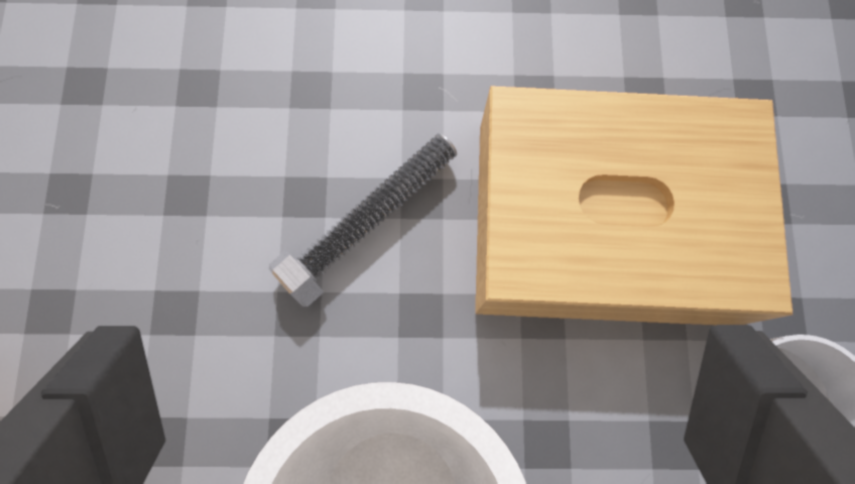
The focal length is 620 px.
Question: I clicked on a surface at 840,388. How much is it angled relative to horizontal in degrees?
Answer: about 89°

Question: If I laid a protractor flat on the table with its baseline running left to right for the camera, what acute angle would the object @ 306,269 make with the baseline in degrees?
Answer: about 43°

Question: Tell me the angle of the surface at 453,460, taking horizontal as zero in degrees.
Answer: about 71°

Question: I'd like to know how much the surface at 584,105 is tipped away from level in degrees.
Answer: about 0°

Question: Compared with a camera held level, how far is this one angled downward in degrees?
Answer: about 76°

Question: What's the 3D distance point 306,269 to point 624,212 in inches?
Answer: about 3.0 inches

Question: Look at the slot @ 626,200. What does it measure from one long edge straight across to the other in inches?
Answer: about 0.5 inches

